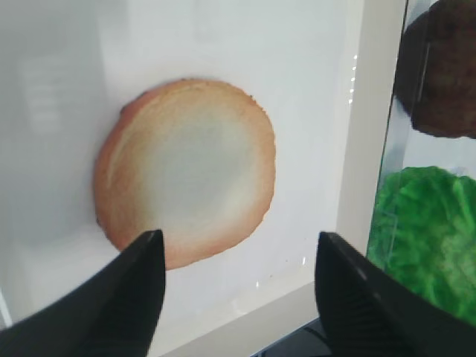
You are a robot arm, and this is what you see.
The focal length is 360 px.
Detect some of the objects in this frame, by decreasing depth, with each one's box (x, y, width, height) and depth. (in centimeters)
- green fuzzy object: [367, 167, 109, 159], 28.0 cm
- dark brown round object: [394, 0, 82, 138], 23.3 cm
- white tray: [0, 0, 405, 356], 22.4 cm
- round beige bread slice: [94, 80, 181, 189], 16.9 cm

